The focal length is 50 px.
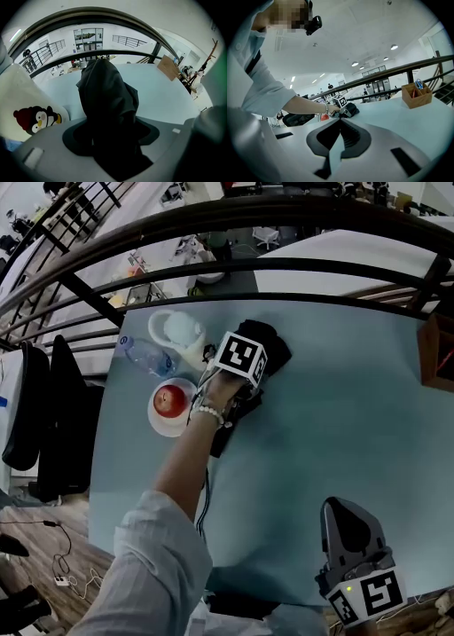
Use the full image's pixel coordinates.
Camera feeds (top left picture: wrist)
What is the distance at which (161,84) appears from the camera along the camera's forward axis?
215mm

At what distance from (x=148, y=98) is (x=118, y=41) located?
24.767 ft

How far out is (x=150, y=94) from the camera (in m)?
0.170

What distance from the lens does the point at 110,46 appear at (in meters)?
6.503

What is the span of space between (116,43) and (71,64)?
258.93 inches

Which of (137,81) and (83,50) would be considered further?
(83,50)

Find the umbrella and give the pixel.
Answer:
[107, 93]

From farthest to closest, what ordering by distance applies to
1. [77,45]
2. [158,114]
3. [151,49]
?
[77,45], [151,49], [158,114]

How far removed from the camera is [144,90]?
6.98 inches

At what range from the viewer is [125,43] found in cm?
431.9

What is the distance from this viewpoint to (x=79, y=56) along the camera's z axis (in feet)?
0.808

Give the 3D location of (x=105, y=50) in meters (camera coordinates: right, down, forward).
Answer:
(-0.051, -0.244, 0.280)

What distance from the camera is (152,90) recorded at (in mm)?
184

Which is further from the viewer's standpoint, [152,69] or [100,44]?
[100,44]

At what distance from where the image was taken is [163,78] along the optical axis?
24.9 centimetres

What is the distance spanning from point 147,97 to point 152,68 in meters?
0.266

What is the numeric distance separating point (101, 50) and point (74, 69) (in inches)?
283.49

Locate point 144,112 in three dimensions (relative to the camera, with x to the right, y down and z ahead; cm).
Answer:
(8.3, 5.9, 13.0)
